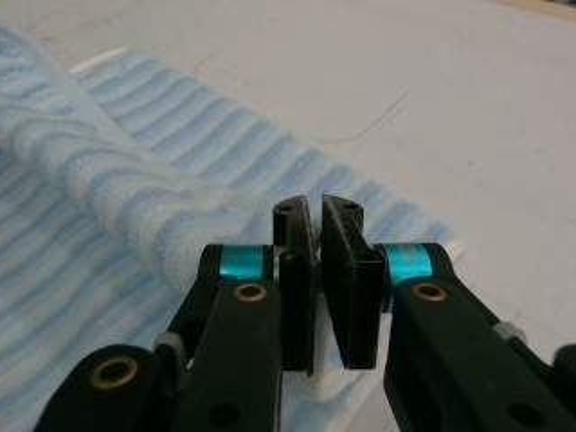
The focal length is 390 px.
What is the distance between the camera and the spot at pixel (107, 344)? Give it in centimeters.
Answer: about 16.1 centimeters
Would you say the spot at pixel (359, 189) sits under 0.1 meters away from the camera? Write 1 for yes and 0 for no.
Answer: 0
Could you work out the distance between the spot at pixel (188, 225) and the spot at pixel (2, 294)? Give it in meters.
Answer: about 0.102 meters
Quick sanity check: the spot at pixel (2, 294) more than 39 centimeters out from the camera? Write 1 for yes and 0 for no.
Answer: 0
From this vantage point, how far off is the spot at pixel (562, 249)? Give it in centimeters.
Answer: about 18.4 centimeters
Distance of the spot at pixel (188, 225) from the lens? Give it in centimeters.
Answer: about 15.4 centimeters
